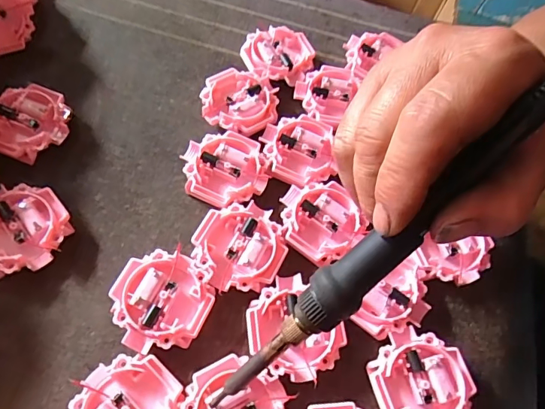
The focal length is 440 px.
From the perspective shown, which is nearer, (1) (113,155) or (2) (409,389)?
(2) (409,389)

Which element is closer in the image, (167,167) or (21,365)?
(21,365)

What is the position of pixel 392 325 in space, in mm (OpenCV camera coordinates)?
(67, 68, 246)

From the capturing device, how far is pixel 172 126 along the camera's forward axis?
0.998 feet

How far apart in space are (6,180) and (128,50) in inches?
5.17

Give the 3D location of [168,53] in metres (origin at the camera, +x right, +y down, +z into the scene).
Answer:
(-0.080, -0.116, 0.336)

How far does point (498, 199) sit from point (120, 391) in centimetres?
19.5

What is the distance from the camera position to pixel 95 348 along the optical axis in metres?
0.234

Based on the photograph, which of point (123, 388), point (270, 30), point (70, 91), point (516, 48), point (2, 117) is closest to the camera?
point (516, 48)

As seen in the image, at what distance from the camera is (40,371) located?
8.92 inches

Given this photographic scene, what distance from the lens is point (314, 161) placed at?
29.3 cm

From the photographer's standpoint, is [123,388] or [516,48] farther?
[123,388]

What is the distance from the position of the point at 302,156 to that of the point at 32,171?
173 mm

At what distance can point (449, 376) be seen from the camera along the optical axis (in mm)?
235

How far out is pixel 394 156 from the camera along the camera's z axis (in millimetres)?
152

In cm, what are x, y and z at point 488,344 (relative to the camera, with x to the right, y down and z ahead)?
(12.7, 8.3, 26.1)

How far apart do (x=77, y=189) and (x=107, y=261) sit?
0.053 meters

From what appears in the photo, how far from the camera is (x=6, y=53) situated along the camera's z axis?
12.21 inches

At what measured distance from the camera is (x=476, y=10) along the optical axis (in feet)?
4.343

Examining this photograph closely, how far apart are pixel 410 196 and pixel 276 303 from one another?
4.58 inches

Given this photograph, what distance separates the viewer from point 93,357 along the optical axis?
23.1 cm

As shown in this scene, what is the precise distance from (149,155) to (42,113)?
72mm

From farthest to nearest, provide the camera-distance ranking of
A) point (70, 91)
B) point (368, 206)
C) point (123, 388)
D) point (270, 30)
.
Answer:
point (270, 30) → point (70, 91) → point (123, 388) → point (368, 206)
